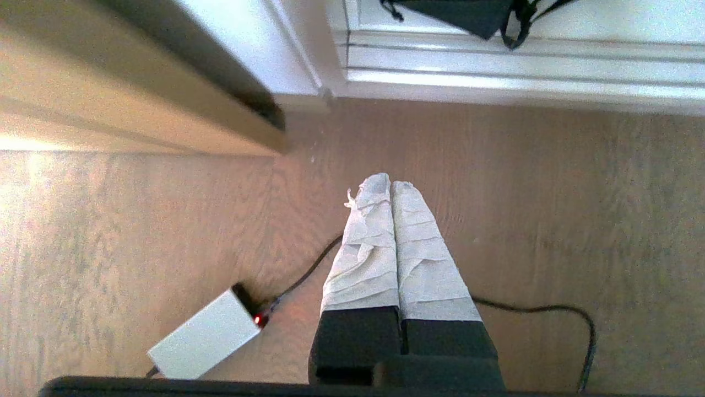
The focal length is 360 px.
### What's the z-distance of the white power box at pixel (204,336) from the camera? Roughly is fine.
27 inches

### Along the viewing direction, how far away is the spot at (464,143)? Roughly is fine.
28 inches

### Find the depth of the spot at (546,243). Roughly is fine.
27 inches

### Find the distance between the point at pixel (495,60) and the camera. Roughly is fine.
25 inches

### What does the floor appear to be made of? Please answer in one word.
Wood

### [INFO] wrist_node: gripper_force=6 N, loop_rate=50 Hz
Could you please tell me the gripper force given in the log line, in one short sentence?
The gripper force in the log line is 6 N.

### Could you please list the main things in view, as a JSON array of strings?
["gripper with wrapped fingers", "white box with a red light", "black cable", "floor", "white baseboard or door frame", "light wooden panel", "dark item with black straps"]

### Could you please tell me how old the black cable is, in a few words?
Sorry, the photo can't show that.

